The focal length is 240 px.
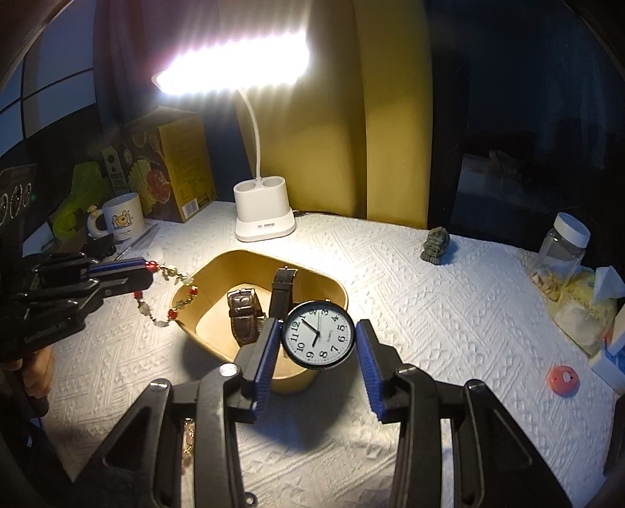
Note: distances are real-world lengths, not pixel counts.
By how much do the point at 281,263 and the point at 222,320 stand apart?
0.094 m

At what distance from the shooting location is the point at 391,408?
0.213 feet

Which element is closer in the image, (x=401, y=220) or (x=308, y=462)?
(x=308, y=462)

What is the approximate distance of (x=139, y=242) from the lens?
1.299 feet

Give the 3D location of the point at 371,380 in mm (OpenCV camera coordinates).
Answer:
(21, 45, 80)

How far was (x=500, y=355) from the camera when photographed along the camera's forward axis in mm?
185

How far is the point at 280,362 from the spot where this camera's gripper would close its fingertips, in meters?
0.107

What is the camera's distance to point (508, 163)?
29.4 cm

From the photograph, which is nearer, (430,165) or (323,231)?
(430,165)

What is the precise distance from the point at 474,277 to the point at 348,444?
0.266 meters

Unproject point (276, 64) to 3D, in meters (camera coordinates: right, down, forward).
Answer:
(-0.039, -0.192, 0.172)

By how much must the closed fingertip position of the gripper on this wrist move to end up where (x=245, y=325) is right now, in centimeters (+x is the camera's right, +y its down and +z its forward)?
(-5.7, 1.3, 4.9)

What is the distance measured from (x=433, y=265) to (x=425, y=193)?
116mm

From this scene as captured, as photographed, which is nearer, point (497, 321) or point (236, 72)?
point (236, 72)

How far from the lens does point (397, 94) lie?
24.5cm

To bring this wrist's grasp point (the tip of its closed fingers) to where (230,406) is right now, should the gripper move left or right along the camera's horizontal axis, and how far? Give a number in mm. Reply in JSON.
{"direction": "left", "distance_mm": 29}

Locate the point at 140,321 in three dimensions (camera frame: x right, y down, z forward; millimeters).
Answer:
(-239, 80, 253)

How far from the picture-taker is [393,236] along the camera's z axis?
372 mm

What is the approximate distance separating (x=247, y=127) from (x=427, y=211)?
372 mm

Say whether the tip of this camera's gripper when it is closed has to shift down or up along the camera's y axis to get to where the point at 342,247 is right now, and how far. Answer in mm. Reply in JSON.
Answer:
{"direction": "up", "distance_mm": 59}

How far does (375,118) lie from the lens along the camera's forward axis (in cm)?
29.1

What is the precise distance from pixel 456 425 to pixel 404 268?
0.265 meters

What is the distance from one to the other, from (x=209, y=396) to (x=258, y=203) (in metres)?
0.363

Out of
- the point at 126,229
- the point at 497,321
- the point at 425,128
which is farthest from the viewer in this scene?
the point at 126,229

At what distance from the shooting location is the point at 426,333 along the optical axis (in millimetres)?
226

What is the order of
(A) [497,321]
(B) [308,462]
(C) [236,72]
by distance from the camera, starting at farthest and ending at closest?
(A) [497,321] > (C) [236,72] > (B) [308,462]

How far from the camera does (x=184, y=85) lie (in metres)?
0.169
